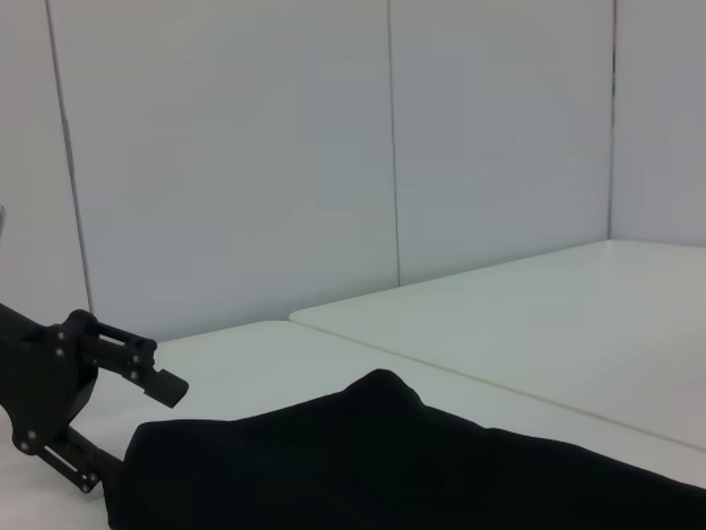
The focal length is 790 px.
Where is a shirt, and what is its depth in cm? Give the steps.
Location: (422, 504)
Endpoints: (108, 488), (702, 488)
Apparent size = 702 - 108 = 594 px
Physical size ≈ 32.6 cm
Distance = focal length × physical size / apparent size = 790 × 32.6 / 594 = 43.4 cm
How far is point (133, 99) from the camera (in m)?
0.782
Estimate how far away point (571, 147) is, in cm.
113.6
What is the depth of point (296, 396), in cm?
62.7
